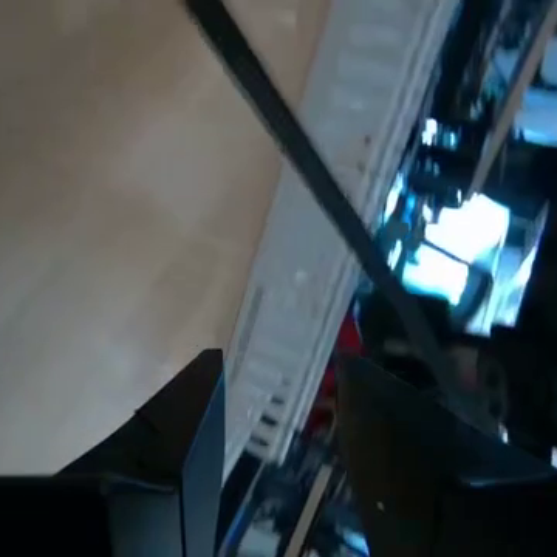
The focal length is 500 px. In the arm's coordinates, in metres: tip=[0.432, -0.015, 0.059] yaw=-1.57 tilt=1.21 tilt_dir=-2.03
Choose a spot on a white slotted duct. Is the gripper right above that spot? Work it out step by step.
White slotted duct: at (386, 33)
Where the gripper would land: (55, 291)
Gap right in the picture ~ 0.181 m
Gap up in the picture ~ 0.012 m
Picture right, in the arm's axes = (cos(yaw), sin(yaw)) = (cos(-1.57), sin(-1.57)) = (0.001, -1.000)
Picture up, in the arm's axes = (-sin(yaw), cos(yaw)) = (1.000, 0.001)
Move = gap right * picture right + gap up * picture up = 0.181 * (0.001, -1.000) + 0.012 * (1.000, 0.001) = (0.012, -0.181) m
Target = tip + move = (0.432, -0.015) + (0.012, -0.181) = (0.444, -0.196) m
Length of the move = sqrt(0.012**2 + (-0.181)**2) = 0.181 m
Lined up (within 0.02 m)? 0.181 >= 0.02, so no
